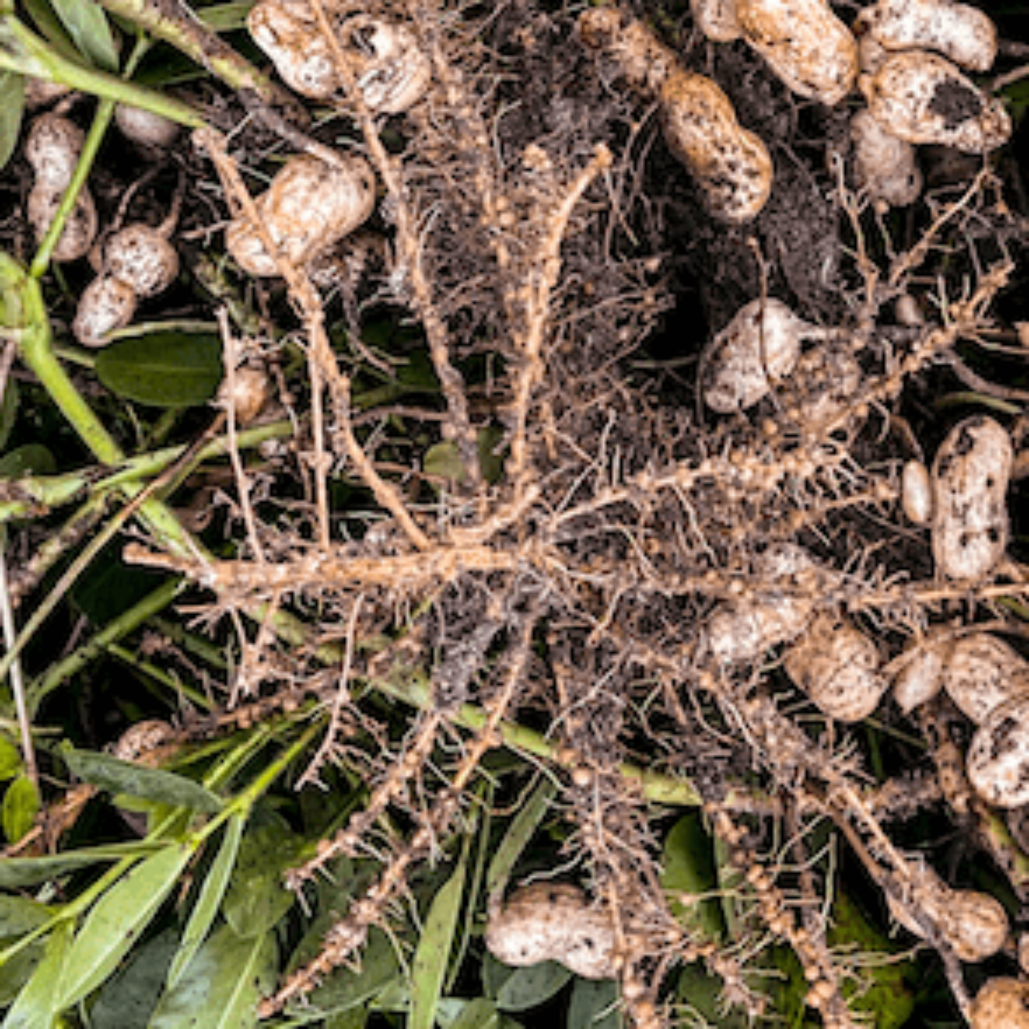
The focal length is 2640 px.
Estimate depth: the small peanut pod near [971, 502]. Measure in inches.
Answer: Close to 21.3 in.
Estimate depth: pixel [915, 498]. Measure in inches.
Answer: Close to 21.6 in.
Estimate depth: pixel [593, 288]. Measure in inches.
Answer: Close to 21.3 in.
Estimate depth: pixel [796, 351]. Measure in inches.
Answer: Close to 21.1 in.
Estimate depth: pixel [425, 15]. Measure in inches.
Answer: Close to 20.0 in.
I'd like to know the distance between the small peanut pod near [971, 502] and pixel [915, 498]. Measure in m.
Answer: Roughly 0.013 m.
